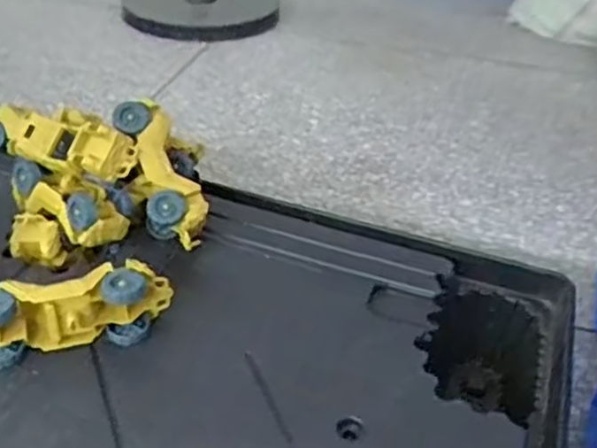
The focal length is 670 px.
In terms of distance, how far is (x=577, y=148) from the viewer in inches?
45.28

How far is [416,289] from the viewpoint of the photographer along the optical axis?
68.2cm

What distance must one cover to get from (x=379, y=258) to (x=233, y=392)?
0.741 ft

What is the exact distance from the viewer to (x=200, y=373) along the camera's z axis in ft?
1.90

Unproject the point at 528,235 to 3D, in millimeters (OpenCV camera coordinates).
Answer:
(322, 17, 940)

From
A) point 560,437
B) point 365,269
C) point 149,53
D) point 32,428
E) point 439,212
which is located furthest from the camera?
point 149,53

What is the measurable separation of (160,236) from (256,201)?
12.2 centimetres

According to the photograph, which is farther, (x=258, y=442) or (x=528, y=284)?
(x=528, y=284)

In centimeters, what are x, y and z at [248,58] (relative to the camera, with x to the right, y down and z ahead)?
(-9.3, -30.9, 124.8)

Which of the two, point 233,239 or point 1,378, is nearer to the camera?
point 1,378

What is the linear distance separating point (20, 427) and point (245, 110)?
74.2 cm

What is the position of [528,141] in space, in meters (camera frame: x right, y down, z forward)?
(0.379, -0.137, 1.108)

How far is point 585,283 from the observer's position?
88.7 cm

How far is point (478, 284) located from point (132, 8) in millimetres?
1071

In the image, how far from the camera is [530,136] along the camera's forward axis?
3.673 ft

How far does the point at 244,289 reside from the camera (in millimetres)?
673

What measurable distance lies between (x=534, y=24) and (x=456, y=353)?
786 millimetres

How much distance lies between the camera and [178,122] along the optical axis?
113.9 cm

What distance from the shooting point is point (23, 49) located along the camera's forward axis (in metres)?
1.32

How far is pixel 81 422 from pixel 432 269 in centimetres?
37.1

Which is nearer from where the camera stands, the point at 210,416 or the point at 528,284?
the point at 210,416

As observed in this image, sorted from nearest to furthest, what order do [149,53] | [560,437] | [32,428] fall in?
1. [32,428]
2. [560,437]
3. [149,53]

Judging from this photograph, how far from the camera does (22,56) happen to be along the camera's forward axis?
1310mm
